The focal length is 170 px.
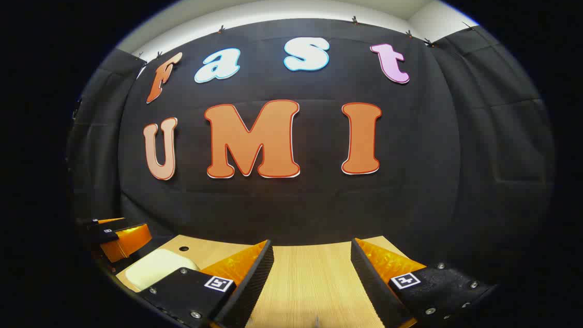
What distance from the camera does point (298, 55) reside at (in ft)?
1.704

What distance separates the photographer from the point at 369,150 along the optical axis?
1.861 ft

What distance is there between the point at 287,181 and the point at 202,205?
0.402 metres

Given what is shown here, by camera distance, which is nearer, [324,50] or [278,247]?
[324,50]

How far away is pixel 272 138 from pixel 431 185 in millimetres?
727

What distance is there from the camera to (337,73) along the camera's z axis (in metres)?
0.524

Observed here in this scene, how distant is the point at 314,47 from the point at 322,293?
98.0cm

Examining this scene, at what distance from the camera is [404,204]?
1.963 ft

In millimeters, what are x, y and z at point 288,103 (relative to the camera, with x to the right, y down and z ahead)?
(-14, -237, 542)

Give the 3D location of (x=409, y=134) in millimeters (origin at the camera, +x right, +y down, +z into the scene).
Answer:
(488, -147, 554)

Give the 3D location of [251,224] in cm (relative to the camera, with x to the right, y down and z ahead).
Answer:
(-17.3, 28.2, 63.7)

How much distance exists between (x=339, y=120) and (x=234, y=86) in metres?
0.420

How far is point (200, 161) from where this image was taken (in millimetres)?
591

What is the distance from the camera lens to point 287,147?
56.7cm

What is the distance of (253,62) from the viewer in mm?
527

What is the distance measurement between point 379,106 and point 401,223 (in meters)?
0.609

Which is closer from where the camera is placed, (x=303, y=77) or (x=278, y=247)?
(x=303, y=77)

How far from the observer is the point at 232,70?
53.4cm

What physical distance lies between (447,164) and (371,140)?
405 millimetres

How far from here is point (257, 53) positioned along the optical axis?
52.1cm
